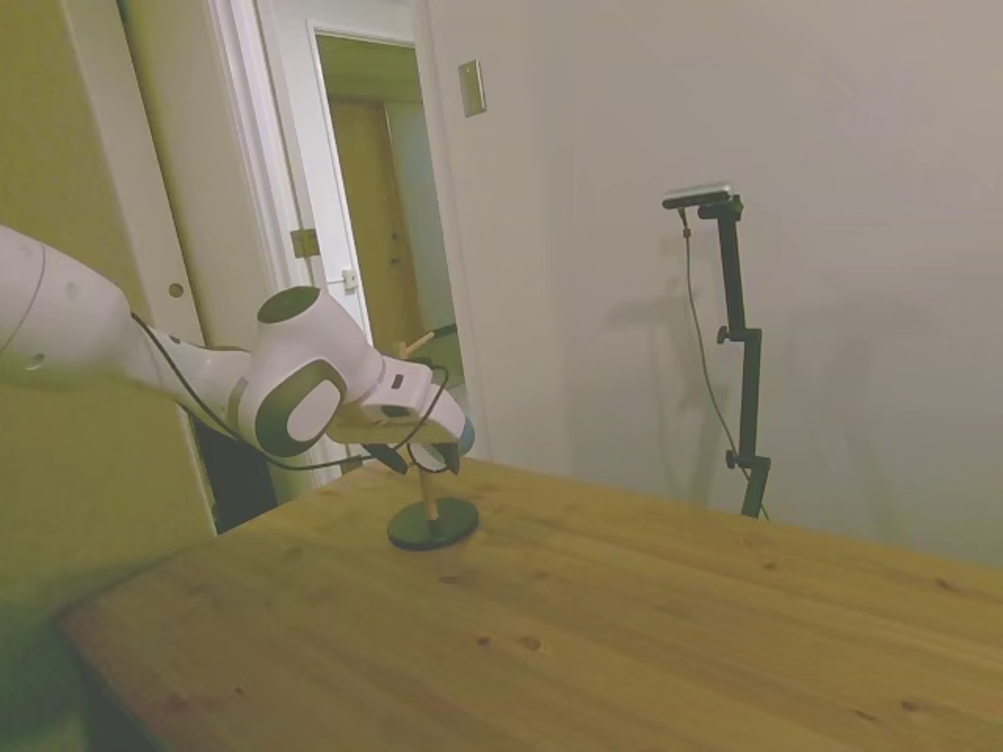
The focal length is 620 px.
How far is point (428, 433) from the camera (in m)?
0.770
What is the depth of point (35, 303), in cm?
43.1
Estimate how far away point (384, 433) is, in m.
0.795
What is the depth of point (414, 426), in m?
0.766
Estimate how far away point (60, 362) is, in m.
0.453
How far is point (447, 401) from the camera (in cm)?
75.0
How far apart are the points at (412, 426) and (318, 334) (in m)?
0.183
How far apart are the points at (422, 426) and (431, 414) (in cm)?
4.2
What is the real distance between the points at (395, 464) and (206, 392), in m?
0.293
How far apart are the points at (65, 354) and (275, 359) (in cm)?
19.5
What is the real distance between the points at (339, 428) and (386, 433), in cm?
6.8
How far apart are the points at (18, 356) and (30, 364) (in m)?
0.010
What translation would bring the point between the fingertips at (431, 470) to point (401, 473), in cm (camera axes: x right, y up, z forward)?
-4.4, -0.5, 0.5
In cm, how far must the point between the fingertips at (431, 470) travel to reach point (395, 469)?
5.2
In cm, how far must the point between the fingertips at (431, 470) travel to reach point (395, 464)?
5.2
